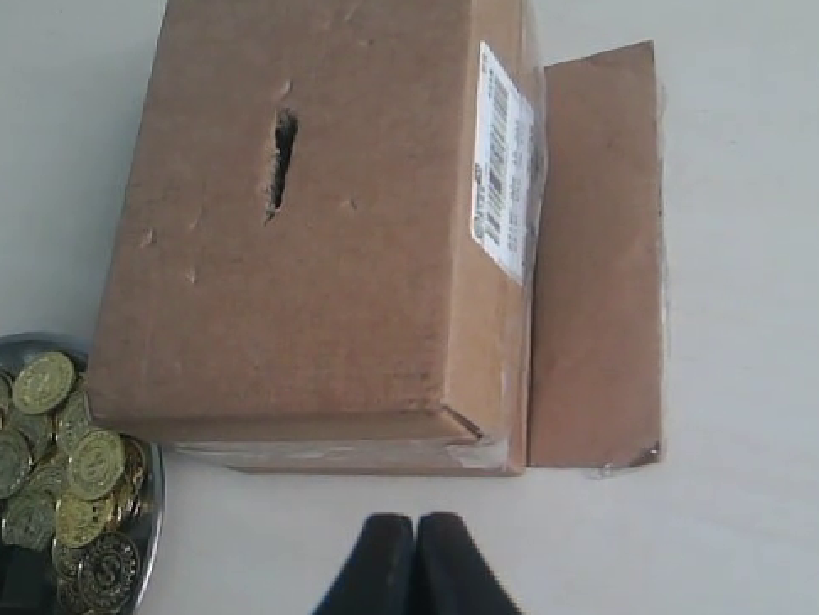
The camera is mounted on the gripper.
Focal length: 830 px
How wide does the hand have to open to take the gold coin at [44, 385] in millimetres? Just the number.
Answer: 34
